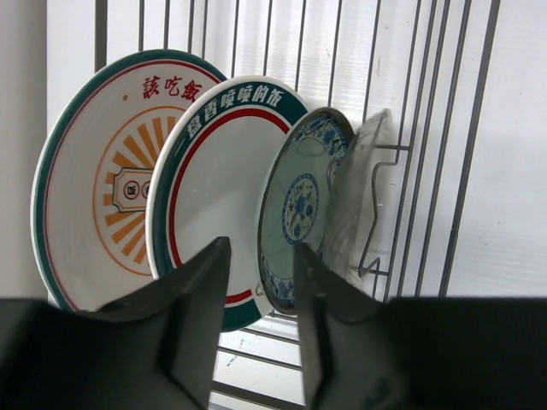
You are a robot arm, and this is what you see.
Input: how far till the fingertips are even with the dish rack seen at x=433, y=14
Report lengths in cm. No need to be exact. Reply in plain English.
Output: Ignoring sideways offset, the dish rack seen at x=433, y=14 is ahead of the fingertips along the approach axis by 22 cm.
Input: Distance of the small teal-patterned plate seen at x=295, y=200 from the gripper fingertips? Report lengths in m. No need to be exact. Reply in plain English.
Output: Right now, the small teal-patterned plate seen at x=295, y=200 is 0.10 m from the gripper tips.
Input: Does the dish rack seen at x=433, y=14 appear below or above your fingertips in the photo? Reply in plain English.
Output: In the photo, the dish rack seen at x=433, y=14 is above the fingertips.
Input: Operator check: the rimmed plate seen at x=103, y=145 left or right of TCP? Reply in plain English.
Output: To line up with the rimmed plate seen at x=103, y=145, the gripper must shift left.
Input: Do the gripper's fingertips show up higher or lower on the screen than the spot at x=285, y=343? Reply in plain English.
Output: In the image, the gripper's fingertips appear higher than the spot at x=285, y=343.
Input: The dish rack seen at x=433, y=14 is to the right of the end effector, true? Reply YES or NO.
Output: YES
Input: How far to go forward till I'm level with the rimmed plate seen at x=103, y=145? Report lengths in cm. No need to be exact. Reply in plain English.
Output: The axial distance from the jaws to the rimmed plate seen at x=103, y=145 is 7 cm.
